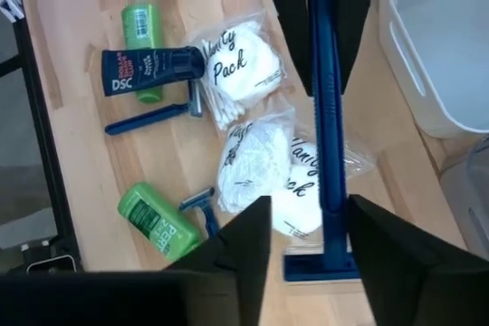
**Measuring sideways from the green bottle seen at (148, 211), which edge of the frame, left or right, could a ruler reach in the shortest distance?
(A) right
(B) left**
(B) left

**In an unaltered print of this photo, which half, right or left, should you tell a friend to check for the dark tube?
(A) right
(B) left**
(B) left

